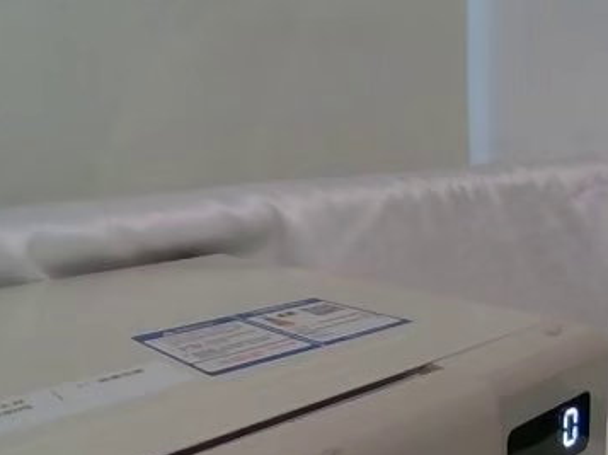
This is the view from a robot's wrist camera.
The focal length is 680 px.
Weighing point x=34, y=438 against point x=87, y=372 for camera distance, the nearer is point x=34, y=438.
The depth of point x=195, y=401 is 20 cm.
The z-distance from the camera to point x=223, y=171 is 66 cm.
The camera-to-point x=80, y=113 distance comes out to 56 cm.
